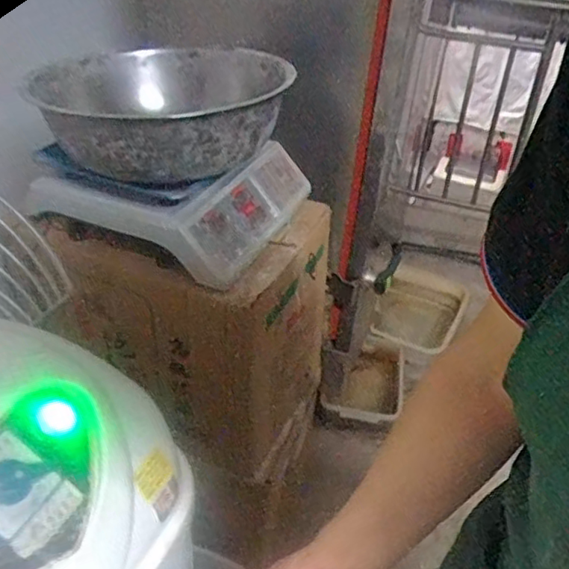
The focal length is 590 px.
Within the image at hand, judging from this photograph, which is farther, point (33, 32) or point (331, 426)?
point (331, 426)

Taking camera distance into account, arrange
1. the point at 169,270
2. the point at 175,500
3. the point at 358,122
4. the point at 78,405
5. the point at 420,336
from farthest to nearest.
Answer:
the point at 420,336
the point at 358,122
the point at 169,270
the point at 175,500
the point at 78,405

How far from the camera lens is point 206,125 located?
0.644 m

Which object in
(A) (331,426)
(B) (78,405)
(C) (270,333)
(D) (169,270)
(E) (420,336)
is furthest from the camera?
(E) (420,336)

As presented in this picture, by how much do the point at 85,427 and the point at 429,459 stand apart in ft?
0.871

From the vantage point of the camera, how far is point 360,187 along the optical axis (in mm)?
1041

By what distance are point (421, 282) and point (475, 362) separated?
1.342 m

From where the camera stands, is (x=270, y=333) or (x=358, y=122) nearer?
(x=270, y=333)

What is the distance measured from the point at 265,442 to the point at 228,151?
1.688ft

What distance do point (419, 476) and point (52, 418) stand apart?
11.03 inches

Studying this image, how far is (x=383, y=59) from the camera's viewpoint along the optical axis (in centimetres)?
91.3

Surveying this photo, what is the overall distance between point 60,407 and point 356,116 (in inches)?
27.26

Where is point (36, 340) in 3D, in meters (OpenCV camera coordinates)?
(-0.208, 0.047, 0.492)

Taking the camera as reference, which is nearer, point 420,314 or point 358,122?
point 358,122

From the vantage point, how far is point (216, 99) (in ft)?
2.724

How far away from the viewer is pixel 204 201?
750 mm

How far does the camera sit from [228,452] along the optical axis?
3.191ft

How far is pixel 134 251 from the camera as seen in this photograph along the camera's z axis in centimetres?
72.8

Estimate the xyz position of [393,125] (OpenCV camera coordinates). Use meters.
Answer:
(0.193, -0.282, 1.039)

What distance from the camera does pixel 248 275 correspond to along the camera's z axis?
760mm

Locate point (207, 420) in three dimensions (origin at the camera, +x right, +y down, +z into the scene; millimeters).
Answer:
(-120, 211, 909)

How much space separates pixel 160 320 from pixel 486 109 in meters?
2.163

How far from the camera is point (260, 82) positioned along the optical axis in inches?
33.61
